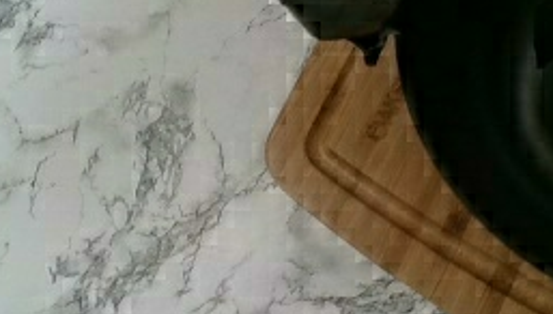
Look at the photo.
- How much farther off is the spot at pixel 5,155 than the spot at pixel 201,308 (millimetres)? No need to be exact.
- 61 mm.
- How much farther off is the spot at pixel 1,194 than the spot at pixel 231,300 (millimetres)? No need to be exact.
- 59 mm.
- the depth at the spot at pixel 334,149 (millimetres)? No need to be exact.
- 252 mm.
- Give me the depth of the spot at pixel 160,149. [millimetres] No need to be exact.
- 305 mm.
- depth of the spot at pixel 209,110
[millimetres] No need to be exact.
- 302 mm.
